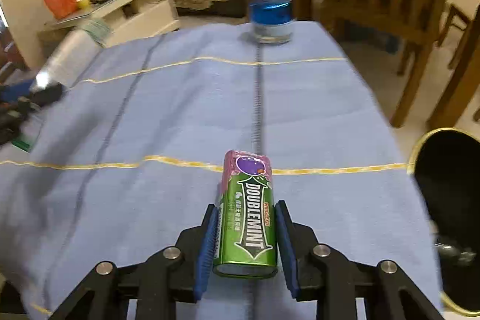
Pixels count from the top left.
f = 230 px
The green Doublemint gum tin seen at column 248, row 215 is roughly 2.8 centimetres across.
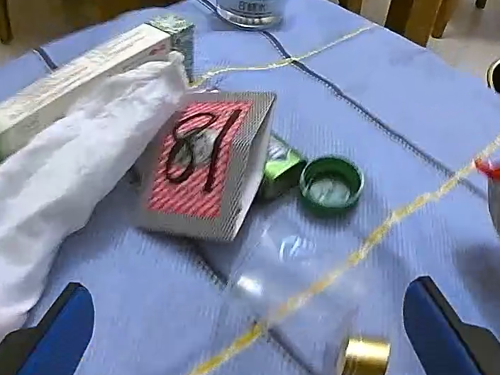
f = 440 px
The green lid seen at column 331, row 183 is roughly 3.5 centimetres across.
